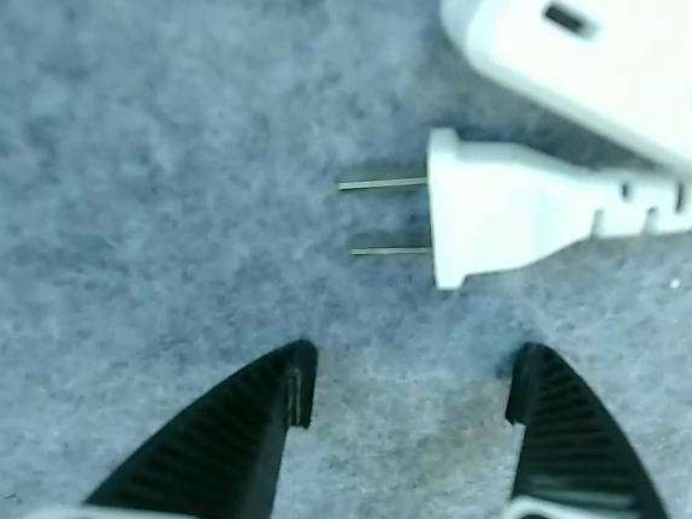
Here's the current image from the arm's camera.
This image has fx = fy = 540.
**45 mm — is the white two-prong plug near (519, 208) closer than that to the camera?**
no

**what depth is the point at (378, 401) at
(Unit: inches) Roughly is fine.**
5 in

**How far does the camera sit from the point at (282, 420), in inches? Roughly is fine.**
4 in

